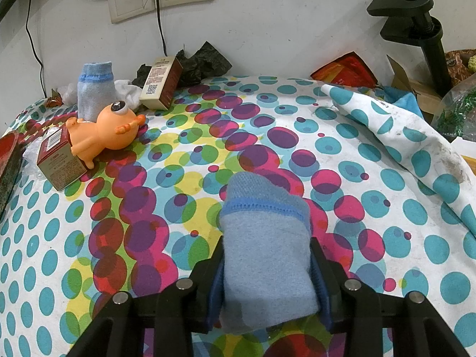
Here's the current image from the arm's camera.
To give the orange toy animal at (x=116, y=126) more sideways clearance from the blue sock at (x=265, y=223), which way should the orange toy animal at (x=116, y=126) be slid in the image, right or left? left
Reading the scene left to right like a line of text, which comes first, the blue sock at (x=265, y=223) or the orange toy animal at (x=116, y=126)? the orange toy animal
